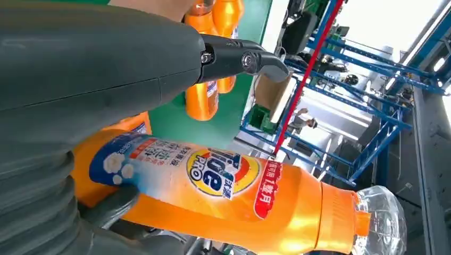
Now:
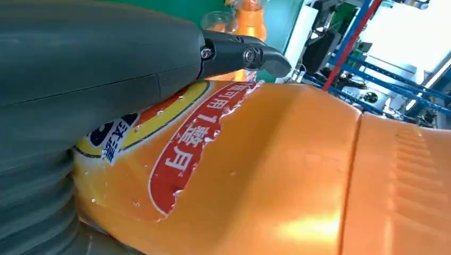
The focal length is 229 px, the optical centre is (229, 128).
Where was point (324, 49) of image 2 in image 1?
[301, 31]
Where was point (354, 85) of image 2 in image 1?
[335, 69]
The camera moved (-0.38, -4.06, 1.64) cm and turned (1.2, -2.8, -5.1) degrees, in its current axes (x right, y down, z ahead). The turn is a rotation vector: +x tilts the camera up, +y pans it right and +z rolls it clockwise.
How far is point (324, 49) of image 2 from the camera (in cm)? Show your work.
Same point in image 1: (301, 31)
Lens distortion: small
Without the rotation = (301, 31) rotated by (-1.2, 2.8, 5.1) degrees = (321, 42)
Disparity in y = 42 - 49 = -7 px, too small to triangulate
Estimated depth ~ 108.7 cm
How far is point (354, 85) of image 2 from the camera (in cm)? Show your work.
Same point in image 1: (335, 69)
Lens distortion: small
Without the rotation = (335, 69) rotated by (-1.2, 2.8, 5.1) degrees = (353, 83)
Disparity in y = 83 - 85 = -2 px, too small to triangulate
Estimated depth ~ 340.1 cm
